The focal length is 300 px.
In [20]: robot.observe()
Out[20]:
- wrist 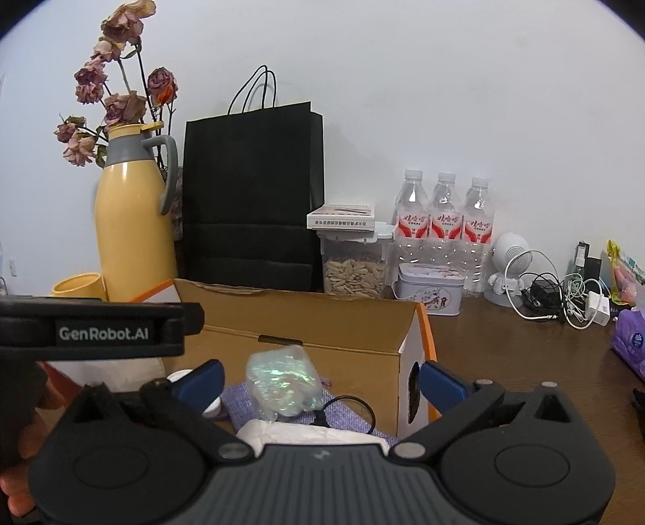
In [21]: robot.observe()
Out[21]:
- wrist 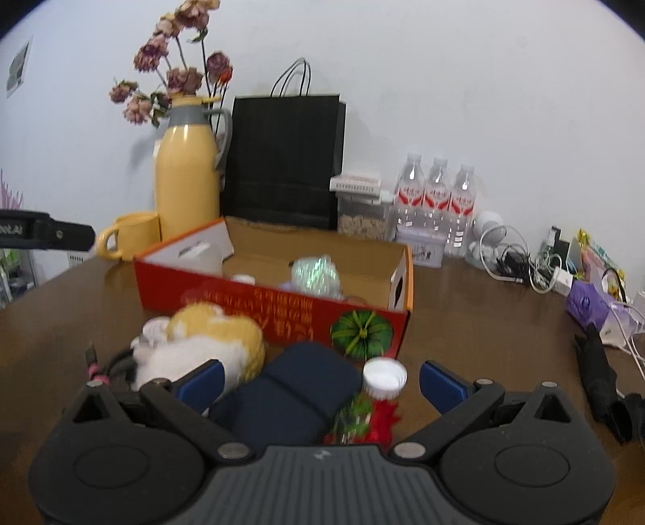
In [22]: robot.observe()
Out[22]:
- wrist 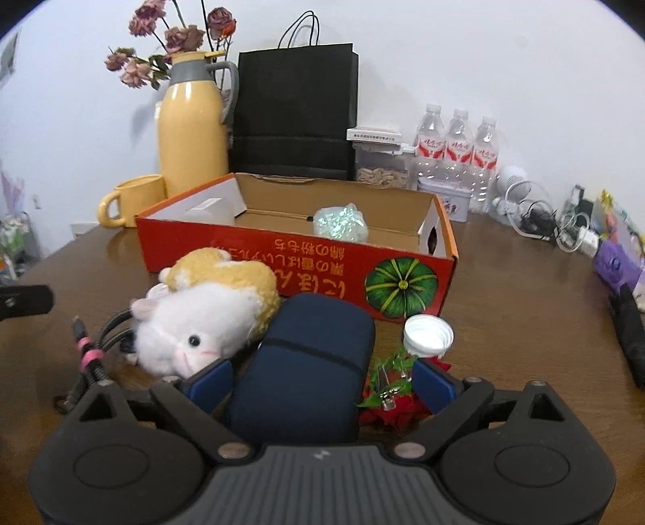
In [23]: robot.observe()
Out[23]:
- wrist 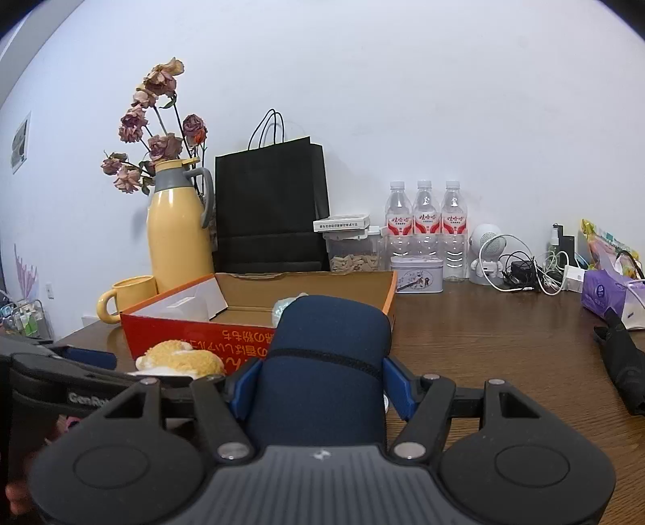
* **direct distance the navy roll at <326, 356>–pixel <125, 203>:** 106.3 centimetres
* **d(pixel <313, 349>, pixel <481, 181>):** 66.2 centimetres
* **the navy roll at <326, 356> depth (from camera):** 12.5 centimetres
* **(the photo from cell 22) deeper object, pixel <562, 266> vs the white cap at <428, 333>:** pixel <562, 266>
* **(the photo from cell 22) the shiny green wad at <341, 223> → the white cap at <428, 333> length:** 15.1 centimetres
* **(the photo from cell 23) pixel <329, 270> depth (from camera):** 64.1 centimetres
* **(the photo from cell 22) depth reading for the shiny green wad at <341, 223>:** 31.3 centimetres
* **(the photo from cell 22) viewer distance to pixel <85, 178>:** 83.2 centimetres
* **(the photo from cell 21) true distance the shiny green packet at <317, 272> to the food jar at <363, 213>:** 27.9 centimetres
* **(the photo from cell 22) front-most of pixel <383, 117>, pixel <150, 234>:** pixel <150, 234>
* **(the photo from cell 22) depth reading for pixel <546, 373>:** 20.3 centimetres
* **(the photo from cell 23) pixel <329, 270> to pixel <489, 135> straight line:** 50.4 centimetres
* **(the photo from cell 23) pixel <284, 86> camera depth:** 64.3 centimetres
